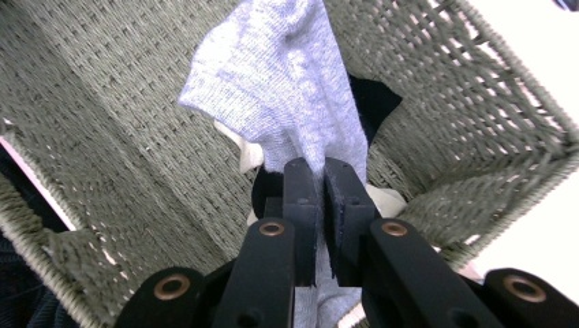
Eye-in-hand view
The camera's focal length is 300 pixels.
If you measured from the camera, how much farther would the point at (568, 111) be than the grey sock at (287, 89)?
A. 37.3 centimetres
B. 8.3 centimetres
C. 17.7 centimetres
Answer: C
How far away does the point at (292, 264) sit from the point where this was shot?
A. 1.4 centimetres
B. 2.9 centimetres
C. 12.8 centimetres
D. 6.1 centimetres
Answer: D
Camera distance of the point at (354, 144)?
A. 14.2 centimetres
B. 6.5 centimetres
Answer: A
Estimate the true distance between the point at (313, 230) and the grey sock at (287, 89).
A. 2.6 centimetres
B. 5.2 centimetres
C. 20.8 centimetres
D. 10.4 centimetres
Answer: B
What depth would a depth sensor at the camera report for the point at (313, 230)?
A. 4.3 centimetres
B. 15.0 centimetres
C. 8.0 centimetres
D. 2.3 centimetres
Answer: C
Tell me how far into the scene the point at (27, 141) sits, measured from the camera.
A. 20.4 centimetres
B. 11.1 centimetres
Answer: A
Given the point at (402, 122) and the point at (424, 207), return the one closer to the camera.
A. the point at (402, 122)
B. the point at (424, 207)
Answer: B
